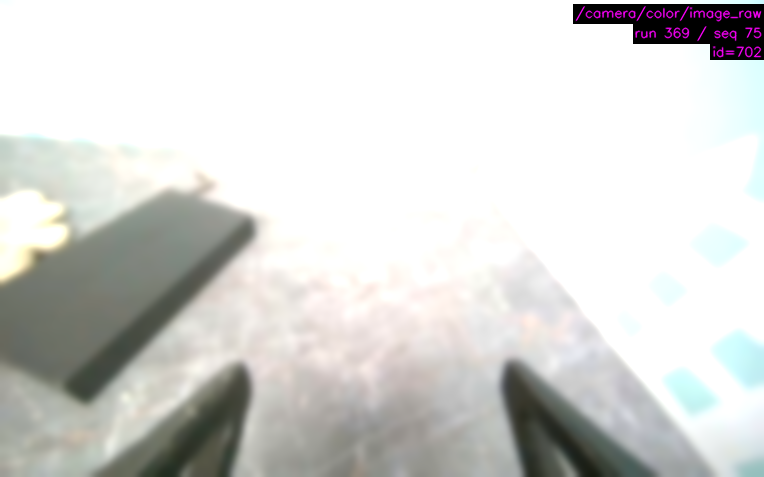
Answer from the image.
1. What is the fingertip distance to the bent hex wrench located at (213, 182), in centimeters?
About 33.1 centimetres
